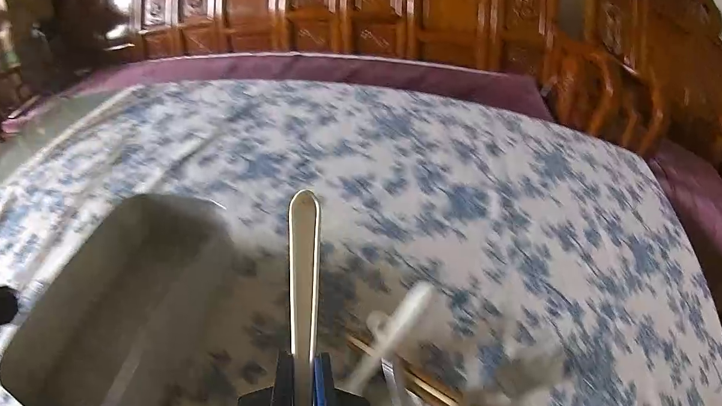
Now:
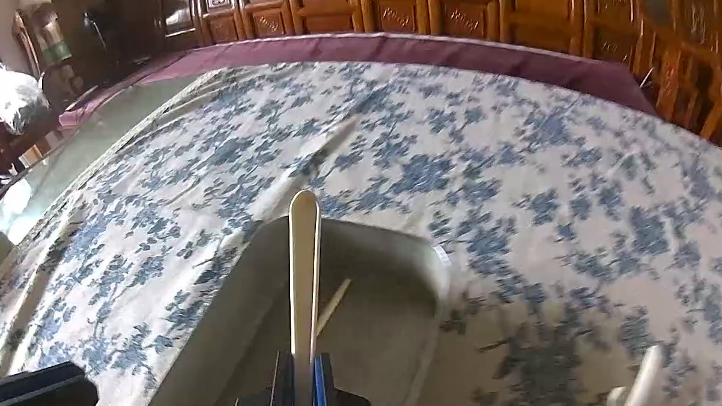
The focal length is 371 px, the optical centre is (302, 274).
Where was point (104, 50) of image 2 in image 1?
[50, 61]
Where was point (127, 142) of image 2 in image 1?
[53, 148]
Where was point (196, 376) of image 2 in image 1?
[63, 298]
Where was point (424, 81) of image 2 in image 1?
[295, 94]
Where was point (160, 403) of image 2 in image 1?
[36, 311]
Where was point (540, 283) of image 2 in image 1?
[330, 241]
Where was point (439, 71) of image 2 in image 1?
[316, 85]
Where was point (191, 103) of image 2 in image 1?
[108, 115]
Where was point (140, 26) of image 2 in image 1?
[84, 39]
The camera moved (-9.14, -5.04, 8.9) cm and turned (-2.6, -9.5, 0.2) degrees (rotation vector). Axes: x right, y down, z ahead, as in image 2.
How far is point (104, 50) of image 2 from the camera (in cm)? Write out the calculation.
In image 1: (50, 61)
Lens distortion: too large to triangulate
Depth: about 129.5 cm
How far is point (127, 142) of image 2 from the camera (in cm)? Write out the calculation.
In image 1: (53, 148)
Lens distortion: too large to triangulate
Depth: about 52.4 cm
